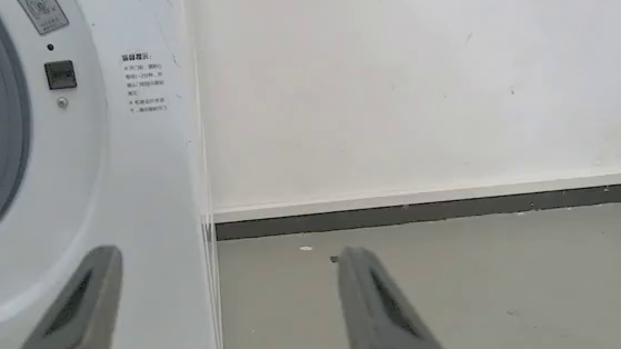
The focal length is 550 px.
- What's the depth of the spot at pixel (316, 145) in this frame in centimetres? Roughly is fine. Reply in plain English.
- The depth at the spot at pixel (316, 145) is 103 cm.
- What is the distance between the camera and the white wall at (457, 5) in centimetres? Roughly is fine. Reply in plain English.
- The distance between the lens and the white wall at (457, 5) is 99 cm.
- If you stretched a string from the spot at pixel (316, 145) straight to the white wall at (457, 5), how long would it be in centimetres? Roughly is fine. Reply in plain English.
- Going straight from the spot at pixel (316, 145) to the white wall at (457, 5) covers 33 cm.
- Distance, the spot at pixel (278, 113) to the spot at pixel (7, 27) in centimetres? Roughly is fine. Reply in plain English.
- The direct distance between the spot at pixel (278, 113) and the spot at pixel (7, 27) works out to 62 cm.
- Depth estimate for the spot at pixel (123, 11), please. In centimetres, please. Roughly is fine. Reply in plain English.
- The range from the camera to the spot at pixel (123, 11) is 39 cm.
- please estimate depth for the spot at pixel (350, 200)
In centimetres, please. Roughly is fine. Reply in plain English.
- The distance between the lens and the spot at pixel (350, 200) is 109 cm.
